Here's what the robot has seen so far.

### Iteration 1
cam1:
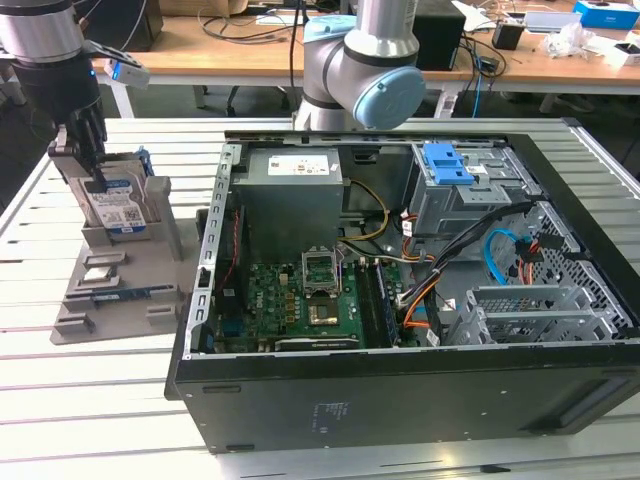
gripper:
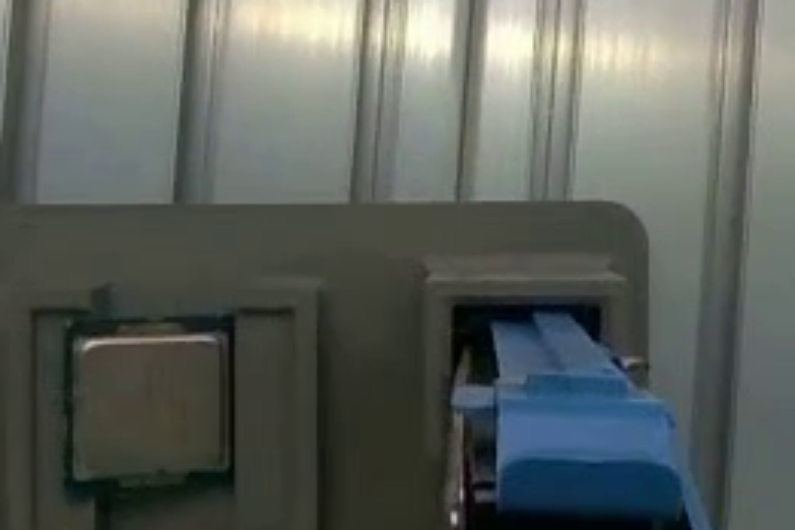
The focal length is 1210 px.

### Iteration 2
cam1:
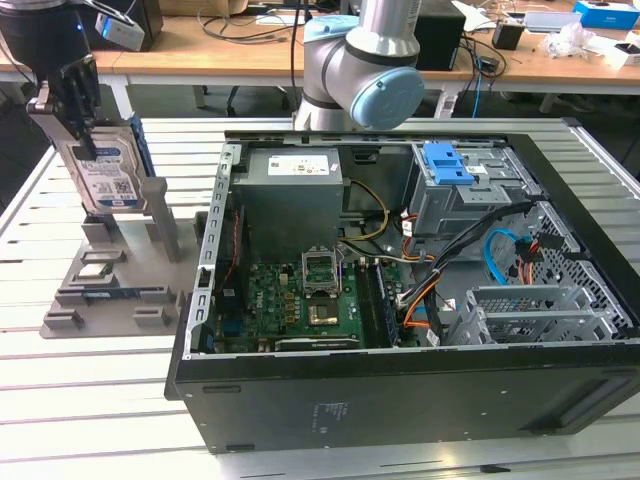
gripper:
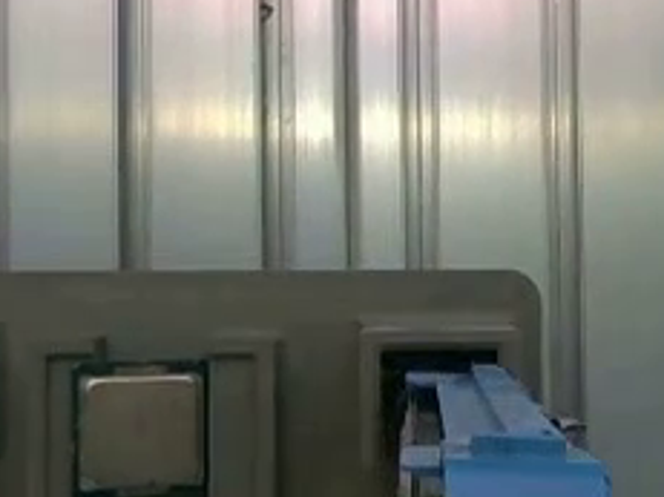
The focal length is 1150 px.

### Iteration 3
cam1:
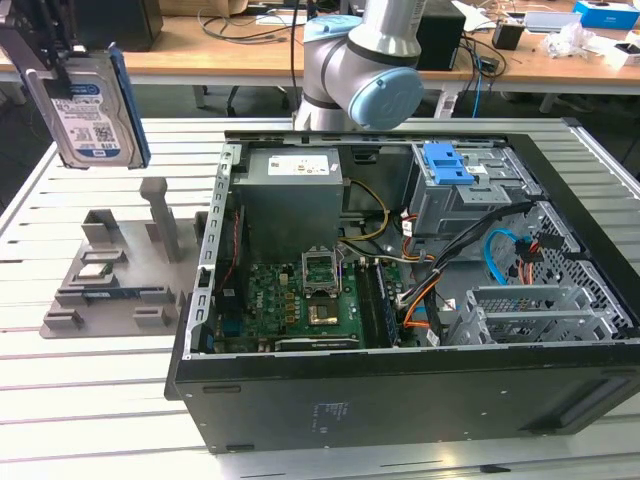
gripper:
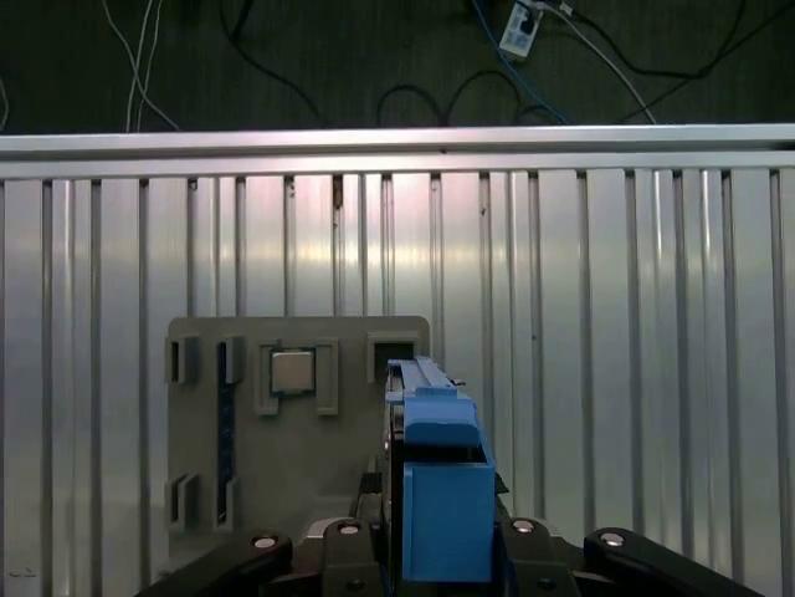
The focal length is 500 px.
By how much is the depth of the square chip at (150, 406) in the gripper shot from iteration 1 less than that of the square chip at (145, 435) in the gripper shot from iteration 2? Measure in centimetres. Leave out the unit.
5.1

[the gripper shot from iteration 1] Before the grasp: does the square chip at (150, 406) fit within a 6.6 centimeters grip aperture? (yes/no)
Yes.

